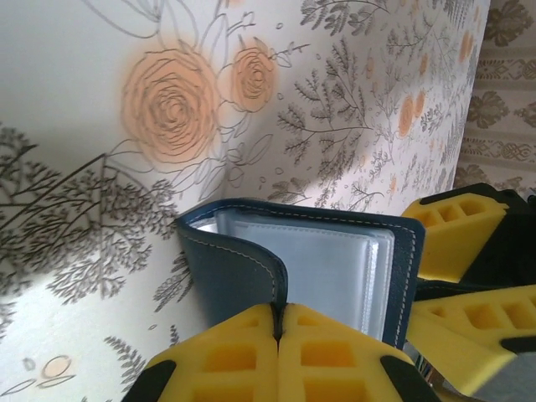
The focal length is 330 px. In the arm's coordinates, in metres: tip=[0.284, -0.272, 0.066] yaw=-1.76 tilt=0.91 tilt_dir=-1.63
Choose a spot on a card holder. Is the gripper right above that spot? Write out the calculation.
Card holder: pixel (235, 277)
Where the gripper would land: (165, 263)
Error right in the picture ≈ 0.010 m
Error up in the picture ≈ -0.001 m
Picture right, in the arm's axes = (cos(yaw), sin(yaw)) = (cos(-1.76), sin(-1.76)) = (-0.188, -0.982)
Picture up, in the arm's axes = (-sin(yaw), cos(yaw)) = (0.982, -0.188)
Move = error right × picture right + error up × picture up = 0.010 × (-0.188, -0.982) + (-0.001) × (0.982, -0.188) = (-0.003, -0.010) m
Goal = tip + move = (0.284, -0.272) + (-0.003, -0.010) = (0.281, -0.282) m
Length of the move = √((-0.003)² + (-0.010)²) = 0.010 m
Lined up (within 0.02 m)? 0.010 < 0.02, so yes
